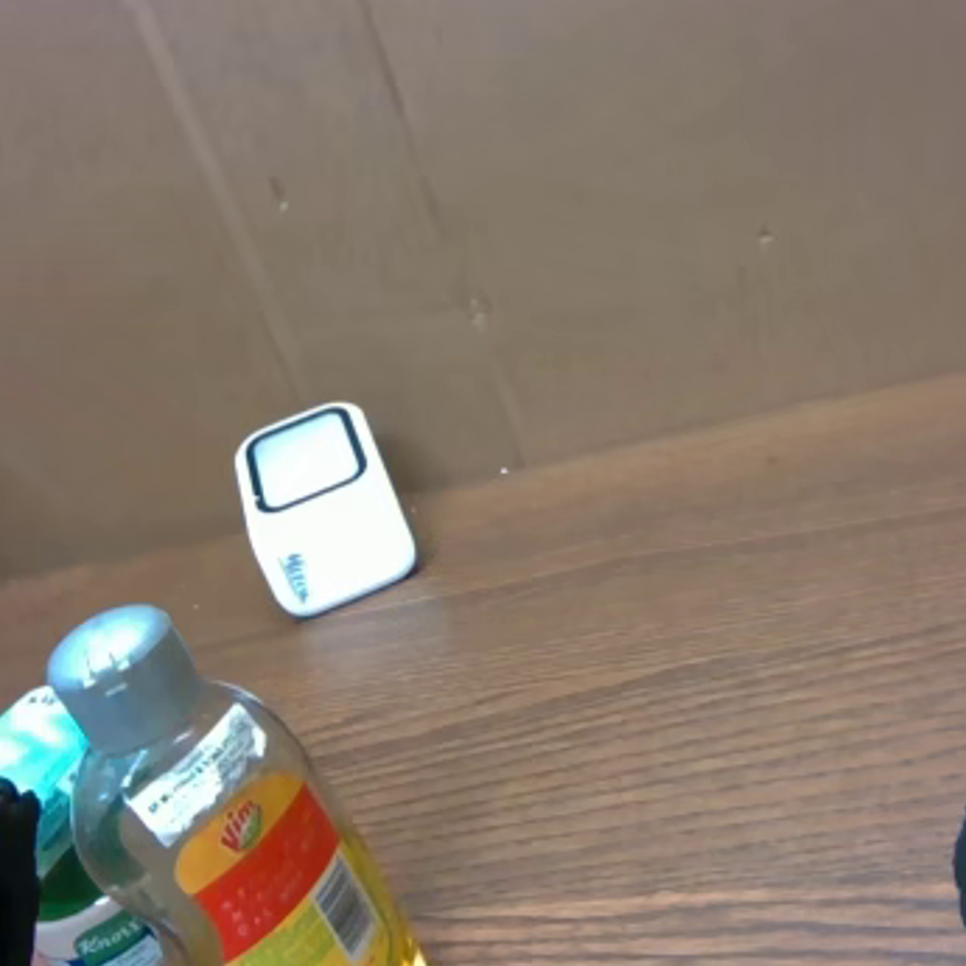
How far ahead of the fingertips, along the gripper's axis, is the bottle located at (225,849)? 98 millimeters.
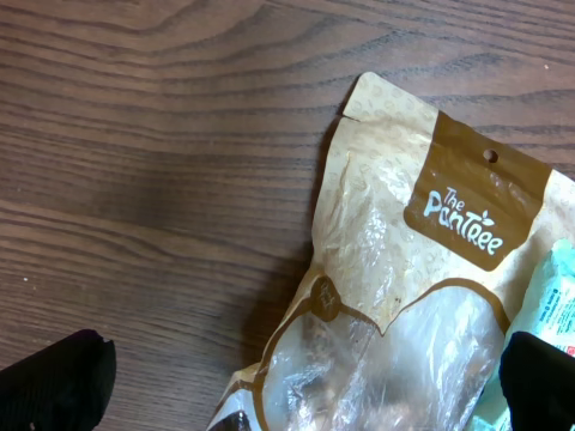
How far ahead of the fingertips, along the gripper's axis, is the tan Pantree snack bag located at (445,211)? 94 millimeters.
